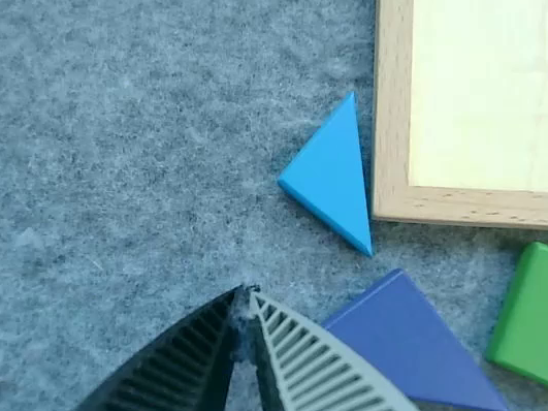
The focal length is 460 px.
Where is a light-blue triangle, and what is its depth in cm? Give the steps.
Position in the image: (323, 178)
Endpoints: (279, 183), (363, 174)
Size in pixels = √((363 − 279)² + (183 − 174)²) = 84 px
Physical size ≈ 2.3 cm
Depth = focal length × physical size / size in pixels = 460 × 2.3 / 84 = 12.6 cm
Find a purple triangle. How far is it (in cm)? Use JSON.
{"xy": [391, 325], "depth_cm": 12.0}
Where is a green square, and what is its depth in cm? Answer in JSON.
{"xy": [547, 335], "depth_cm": 11.9}
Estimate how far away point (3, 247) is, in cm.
14.0
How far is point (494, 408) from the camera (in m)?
0.115
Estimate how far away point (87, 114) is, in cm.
14.3
